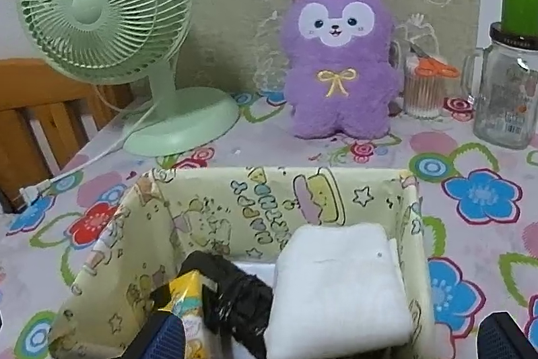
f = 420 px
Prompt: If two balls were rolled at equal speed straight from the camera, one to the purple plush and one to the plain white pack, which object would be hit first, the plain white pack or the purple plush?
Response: The plain white pack.

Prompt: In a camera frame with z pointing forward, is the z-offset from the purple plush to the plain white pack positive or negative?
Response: Negative.

